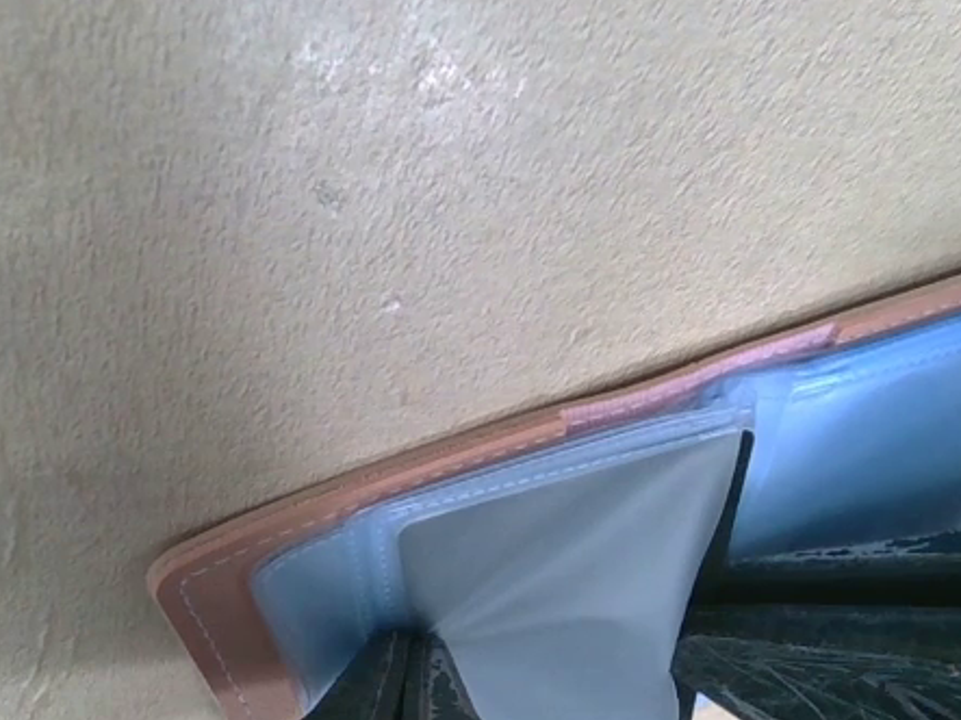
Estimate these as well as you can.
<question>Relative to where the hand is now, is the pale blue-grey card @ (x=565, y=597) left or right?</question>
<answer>right</answer>
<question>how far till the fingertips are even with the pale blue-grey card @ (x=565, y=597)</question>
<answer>8 mm</answer>
